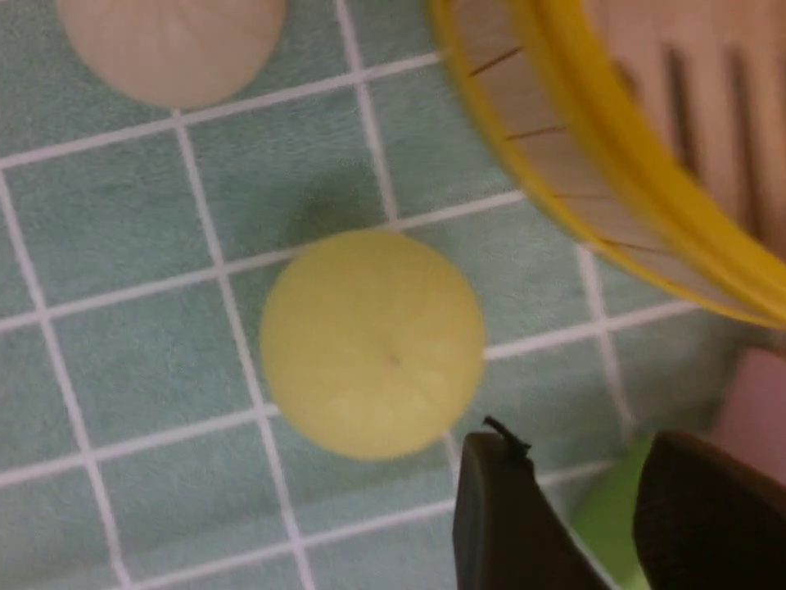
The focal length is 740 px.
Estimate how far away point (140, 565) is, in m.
0.21
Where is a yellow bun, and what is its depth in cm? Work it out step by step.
Pixel: (372, 322)
Edges: (355, 232), (390, 456)
Size in pixels = √((390 - 355)² + (456 - 232)²) = 227 px
Physical size ≈ 5.5 cm
Depth = focal length × physical size / size in pixels = 740 × 5.5 / 227 = 17.9 cm
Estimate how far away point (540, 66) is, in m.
0.14
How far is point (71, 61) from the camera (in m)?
0.20
